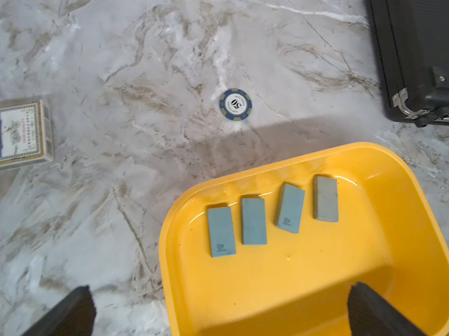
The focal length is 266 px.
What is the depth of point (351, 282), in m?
0.276
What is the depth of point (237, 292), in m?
0.259
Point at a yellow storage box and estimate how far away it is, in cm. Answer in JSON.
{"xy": [277, 294], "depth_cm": 26.4}
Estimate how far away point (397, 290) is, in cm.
27.4
